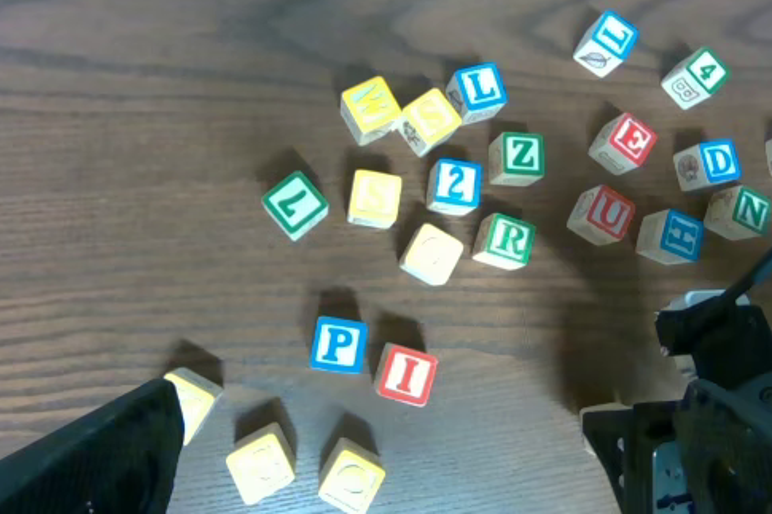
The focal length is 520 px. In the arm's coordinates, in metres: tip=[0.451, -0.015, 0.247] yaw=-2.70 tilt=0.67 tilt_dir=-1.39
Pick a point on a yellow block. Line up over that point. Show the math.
Yellow block: pixel (258, 463)
Spot straight below the gripper: (344, 353)
Error right in the picture ≈ -0.046 m
Error up in the picture ≈ -0.061 m
Picture right, in the arm's axes = (cos(yaw), sin(yaw)) = (cos(-2.70), sin(-2.70)) = (-0.904, -0.427)
Picture up, in the arm's axes = (-sin(yaw), cos(yaw)) = (0.427, -0.904)
Move = error right · picture right + error up · picture up = -0.046 · (-0.904, -0.427) + (-0.061) · (0.427, -0.904) = (0.016, 0.075) m
Goal = tip + move = (0.451, -0.015) + (0.016, 0.075) = (0.467, 0.060) m
Distance to move = √(0.016² + 0.075²) = 0.077 m
Lined up before the move (within 0.02 m)? 0.077 ≥ 0.02, so no
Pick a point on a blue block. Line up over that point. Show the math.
Blue block: pixel (341, 333)
Spot straight below the gripper: (344, 353)
Error right in the picture ≈ -0.002 m
Error up in the picture ≈ 0.011 m
Picture right, in the arm's axes = (cos(yaw), sin(yaw)) = (cos(-2.70), sin(-2.70)) = (-0.904, -0.427)
Picture up, in the arm's axes = (-sin(yaw), cos(yaw)) = (0.427, -0.904)
Move = error right · picture right + error up · picture up = -0.002 · (-0.904, -0.427) + 0.011 · (0.427, -0.904) = (0.007, -0.009) m
Goal = tip + move = (0.451, -0.015) + (0.007, -0.009) = (0.458, -0.024) m
Distance to move = √(0.007² + (-0.009)²) = 0.011 m
Lined up before the move (within 0.02 m)? 0.011 < 0.02, so yes
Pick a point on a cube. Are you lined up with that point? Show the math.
Cube: pixel (518, 147)
Spot straight below the gripper: (344, 353)
Error right in the picture ≈ 0.111 m
Error up in the picture ≈ 0.137 m
Picture right, in the arm's axes = (cos(yaw), sin(yaw)) = (cos(-2.70), sin(-2.70)) = (-0.904, -0.427)
Picture up, in the arm's axes = (-sin(yaw), cos(yaw)) = (0.427, -0.904)
Move = error right · picture right + error up · picture up = 0.111 · (-0.904, -0.427) + 0.137 · (0.427, -0.904) = (-0.042, -0.171) m
Goal = tip + move = (0.451, -0.015) + (-0.042, -0.171) = (0.409, -0.186) m
Distance to move = √((-0.042)² + (-0.171)²) = 0.176 m
Lined up (within 0.02 m)? 0.176 ≥ 0.02, so no
